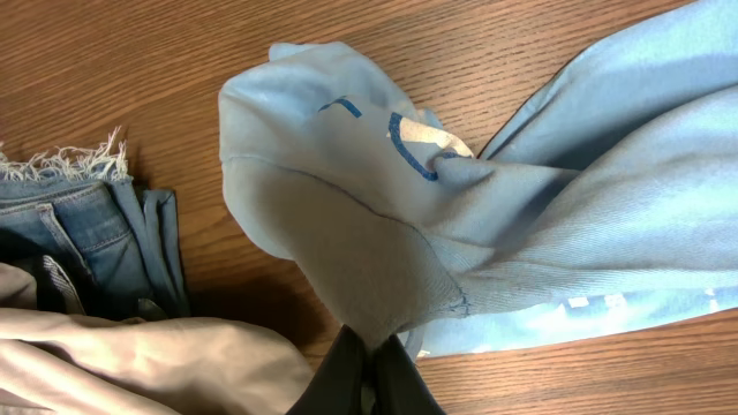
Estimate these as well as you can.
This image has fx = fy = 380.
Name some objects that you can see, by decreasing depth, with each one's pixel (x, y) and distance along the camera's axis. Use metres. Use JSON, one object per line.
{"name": "blue denim shorts", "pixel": [118, 246], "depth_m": 0.253}
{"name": "beige cloth", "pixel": [50, 362], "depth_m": 0.192}

